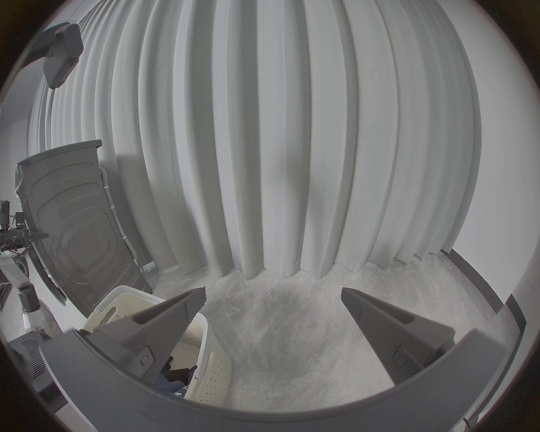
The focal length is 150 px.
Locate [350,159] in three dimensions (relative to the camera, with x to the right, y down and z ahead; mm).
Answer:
(324, -231, 529)

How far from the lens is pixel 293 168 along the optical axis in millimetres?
543

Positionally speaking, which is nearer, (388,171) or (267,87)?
(267,87)

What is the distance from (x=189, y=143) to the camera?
47.5 cm

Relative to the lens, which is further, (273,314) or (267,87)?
(273,314)

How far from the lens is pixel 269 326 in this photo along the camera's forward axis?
1.783 feet

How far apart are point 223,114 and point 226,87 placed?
0.098m

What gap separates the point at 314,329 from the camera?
51.7 centimetres

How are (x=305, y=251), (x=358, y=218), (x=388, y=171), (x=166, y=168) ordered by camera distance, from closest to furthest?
(x=388, y=171) < (x=166, y=168) < (x=358, y=218) < (x=305, y=251)

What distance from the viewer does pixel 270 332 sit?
0.519 m

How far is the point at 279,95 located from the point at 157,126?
1.734 ft

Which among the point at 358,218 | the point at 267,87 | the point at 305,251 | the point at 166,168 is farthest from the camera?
the point at 305,251

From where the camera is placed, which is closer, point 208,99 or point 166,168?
point 208,99

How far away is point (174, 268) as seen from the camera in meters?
0.847

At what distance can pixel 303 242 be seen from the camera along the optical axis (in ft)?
2.443

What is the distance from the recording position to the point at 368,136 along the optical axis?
50.8cm

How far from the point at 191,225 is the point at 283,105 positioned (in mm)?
697

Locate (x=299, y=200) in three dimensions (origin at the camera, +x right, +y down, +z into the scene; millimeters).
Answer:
(125, -67, 616)

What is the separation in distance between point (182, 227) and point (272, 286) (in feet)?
1.888

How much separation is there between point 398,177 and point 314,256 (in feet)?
1.935

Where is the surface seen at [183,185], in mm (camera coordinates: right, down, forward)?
(-421, -148, 643)

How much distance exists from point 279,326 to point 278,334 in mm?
36

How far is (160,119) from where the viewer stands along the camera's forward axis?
1.561 ft
